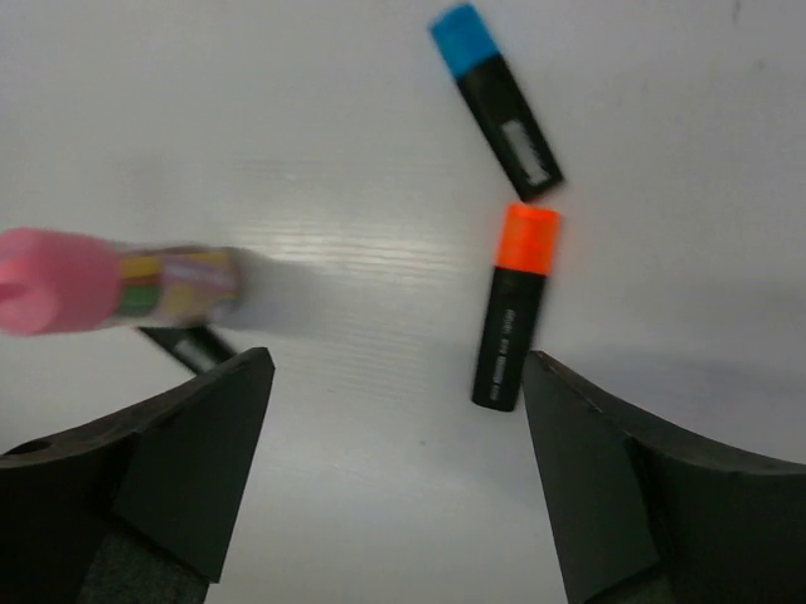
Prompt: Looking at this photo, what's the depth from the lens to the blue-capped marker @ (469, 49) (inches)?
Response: I'd say 9.7 inches.

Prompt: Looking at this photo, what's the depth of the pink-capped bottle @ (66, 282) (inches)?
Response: I'd say 7.2 inches.

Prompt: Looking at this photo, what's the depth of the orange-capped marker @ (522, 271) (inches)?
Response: I'd say 9.6 inches.

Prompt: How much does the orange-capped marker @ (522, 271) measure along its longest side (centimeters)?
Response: Probably 10.4 centimeters.

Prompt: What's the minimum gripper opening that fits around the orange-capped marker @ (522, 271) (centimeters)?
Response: Just about 2.4 centimeters.

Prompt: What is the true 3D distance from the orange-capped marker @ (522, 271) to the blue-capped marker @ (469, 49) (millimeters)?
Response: Best guess: 115 millimeters.

